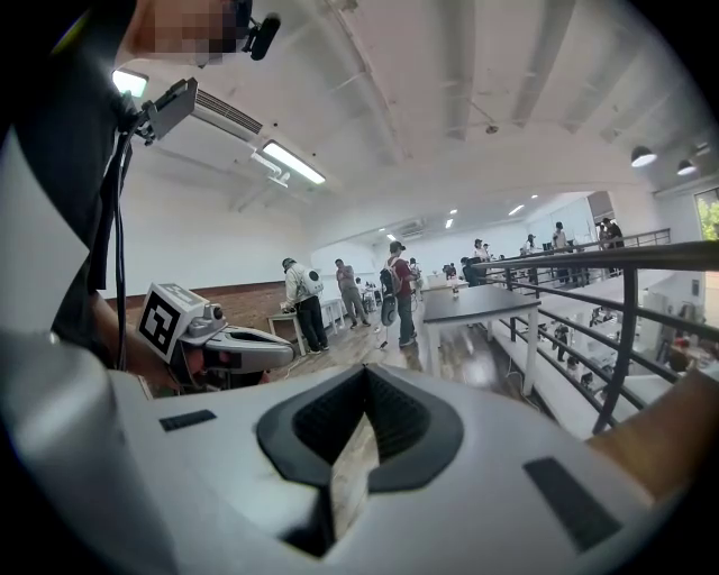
From where the picture was taken, pixel (449, 158) is about 296 cm away.
The direct distance between pixel (449, 158) and pixel (324, 212) works out to 324 cm.
Along the camera's viewing axis, pixel (247, 284) is 277 cm out.
